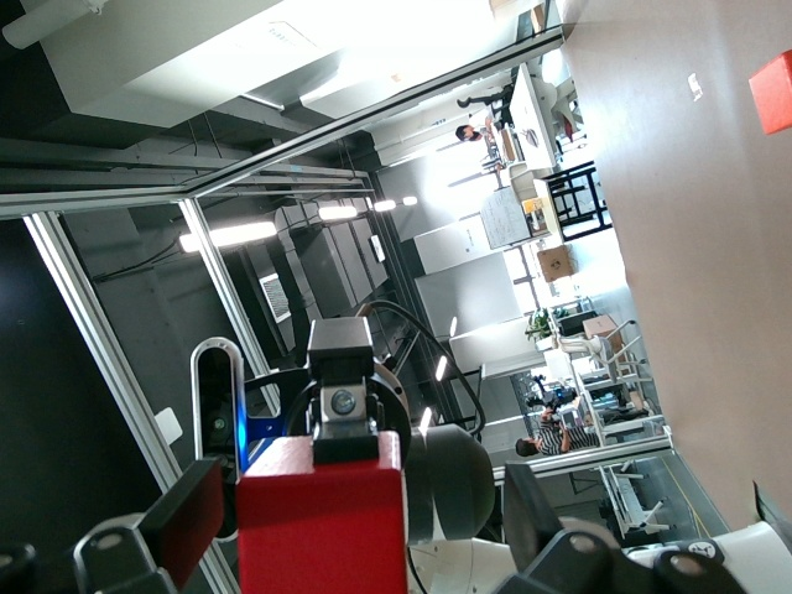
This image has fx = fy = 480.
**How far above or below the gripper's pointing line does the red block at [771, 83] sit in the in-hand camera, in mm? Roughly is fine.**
up by 198

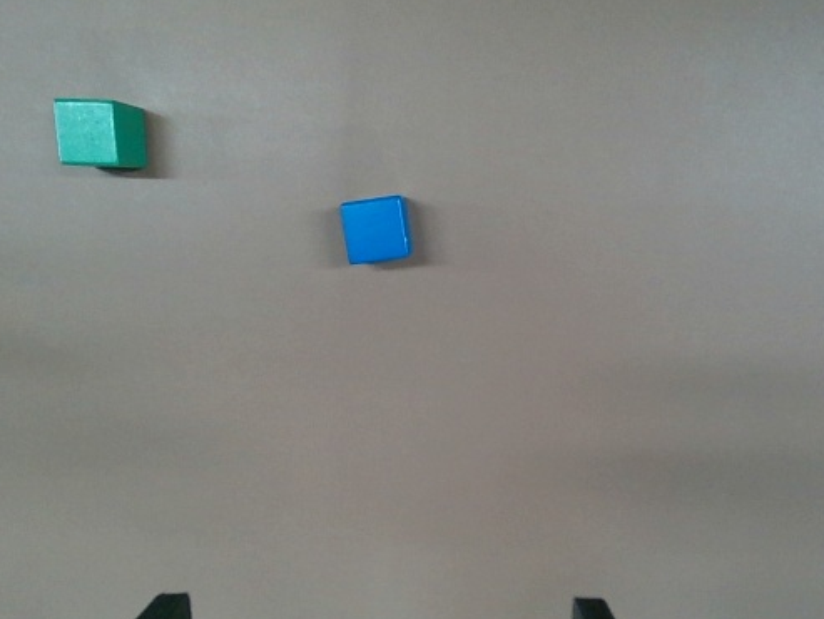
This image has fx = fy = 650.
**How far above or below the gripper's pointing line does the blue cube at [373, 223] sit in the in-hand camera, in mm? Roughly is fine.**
up by 141

